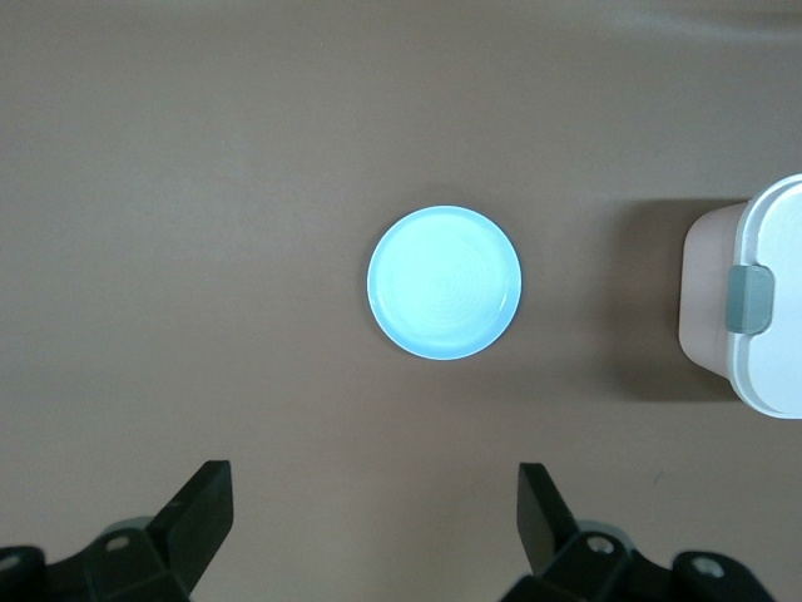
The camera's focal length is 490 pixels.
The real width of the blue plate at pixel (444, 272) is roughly 0.186 meters.
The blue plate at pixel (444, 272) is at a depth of 0.598 meters.
